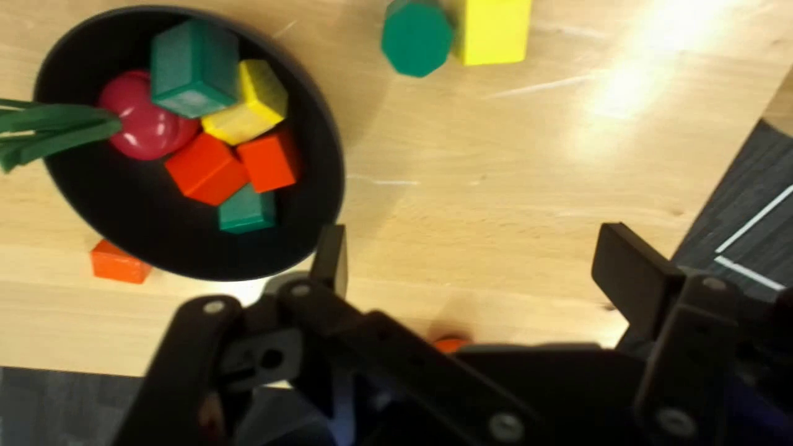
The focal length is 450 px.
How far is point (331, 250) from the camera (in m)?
0.136
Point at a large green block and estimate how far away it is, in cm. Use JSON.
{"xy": [196, 71], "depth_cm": 23.6}
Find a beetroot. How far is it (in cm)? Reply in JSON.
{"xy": [139, 121], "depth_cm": 25.3}
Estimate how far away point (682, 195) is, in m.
0.345
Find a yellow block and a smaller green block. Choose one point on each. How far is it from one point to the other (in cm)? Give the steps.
Yellow block: at (248, 106), depth ~ 26.2 cm
Smaller green block: at (246, 211), depth ~ 31.1 cm
Difference in the image plane ~ 6.2 cm
Depth difference = 31.1 - 26.2 = 4.9 cm
Total distance = sqrt(difference in the image plane**2 + depth difference**2) = sqrt(6.2**2 + 4.9**2) = 7.9 cm
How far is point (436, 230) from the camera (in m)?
0.365
